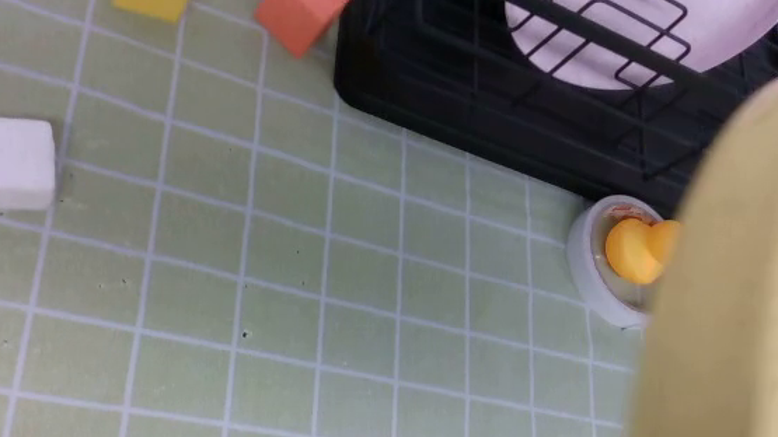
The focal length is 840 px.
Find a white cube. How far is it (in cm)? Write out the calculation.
Position in the image: (14, 163)
Edges: (13, 118), (13, 209)
Size in the image = 209 - 118 = 91 px
True size ~ 4.3 cm
Depth = focal length * true size / size in the image = 840 * 4.3 / 91 = 39.7 cm
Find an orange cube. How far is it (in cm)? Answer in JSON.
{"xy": [302, 13], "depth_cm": 51.3}
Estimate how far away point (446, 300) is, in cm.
53.1
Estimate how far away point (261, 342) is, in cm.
45.9
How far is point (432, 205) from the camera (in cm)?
55.2
